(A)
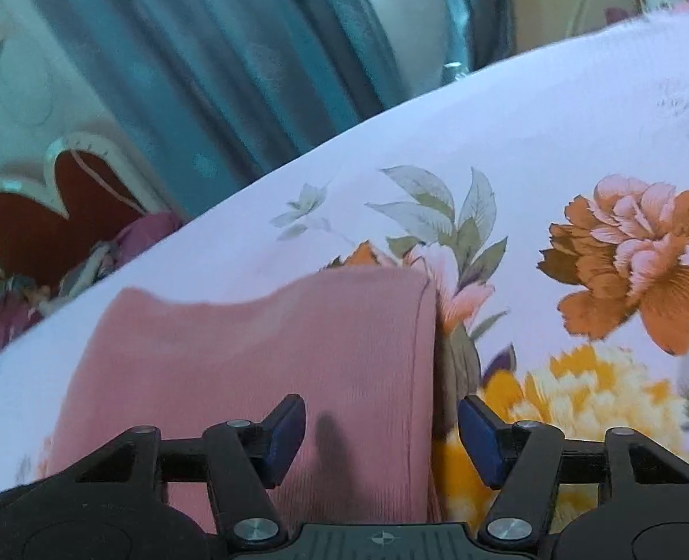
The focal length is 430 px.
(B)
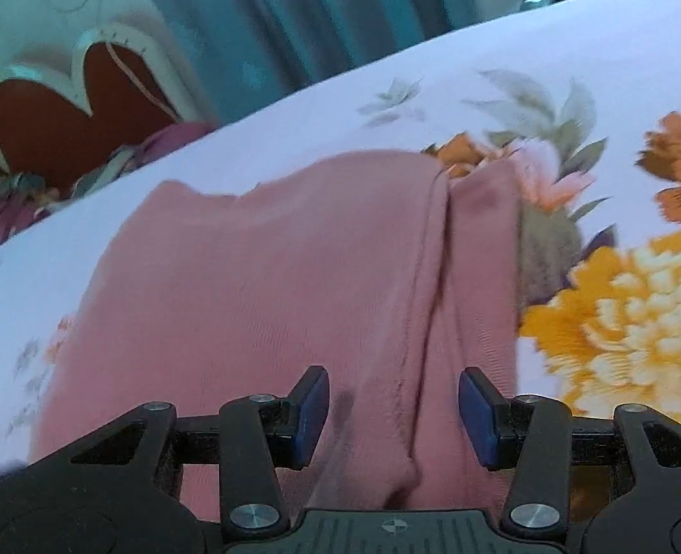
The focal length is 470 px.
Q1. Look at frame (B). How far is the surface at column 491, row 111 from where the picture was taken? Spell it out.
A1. two hundred ninety-six millimetres

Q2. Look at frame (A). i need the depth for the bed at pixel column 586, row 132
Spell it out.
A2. two hundred forty-nine millimetres

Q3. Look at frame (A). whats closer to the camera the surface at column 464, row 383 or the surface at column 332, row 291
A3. the surface at column 464, row 383

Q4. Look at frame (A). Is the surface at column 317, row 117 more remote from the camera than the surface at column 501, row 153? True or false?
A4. true

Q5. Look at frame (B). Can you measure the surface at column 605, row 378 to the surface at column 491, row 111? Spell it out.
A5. two hundred six millimetres

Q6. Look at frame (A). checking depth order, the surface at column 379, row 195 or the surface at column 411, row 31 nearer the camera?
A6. the surface at column 379, row 195

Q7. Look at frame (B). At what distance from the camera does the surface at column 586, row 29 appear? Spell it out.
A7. three hundred sixteen millimetres

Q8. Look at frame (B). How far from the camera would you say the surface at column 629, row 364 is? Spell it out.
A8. one hundred fifty-three millimetres

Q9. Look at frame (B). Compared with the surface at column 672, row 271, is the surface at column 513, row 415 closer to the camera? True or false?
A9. true

